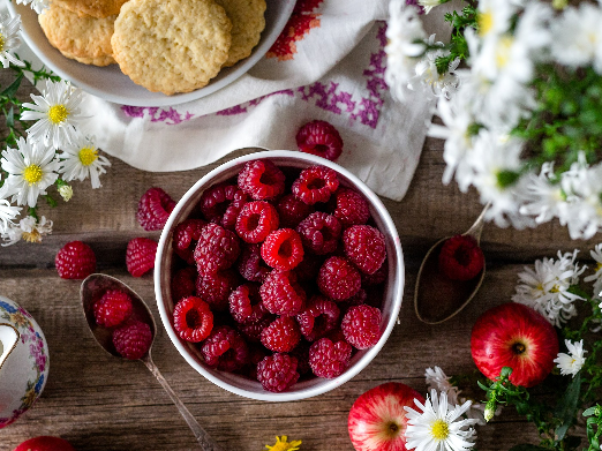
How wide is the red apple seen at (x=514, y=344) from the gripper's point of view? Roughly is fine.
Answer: I'd say 45 millimeters.
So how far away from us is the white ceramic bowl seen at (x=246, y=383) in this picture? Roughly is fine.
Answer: Roughly 476 millimeters from the viewpoint.
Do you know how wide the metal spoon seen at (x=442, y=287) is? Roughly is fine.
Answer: My estimate is 33 millimeters.
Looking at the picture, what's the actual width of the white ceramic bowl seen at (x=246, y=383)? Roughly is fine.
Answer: Somewhere near 122 millimeters.
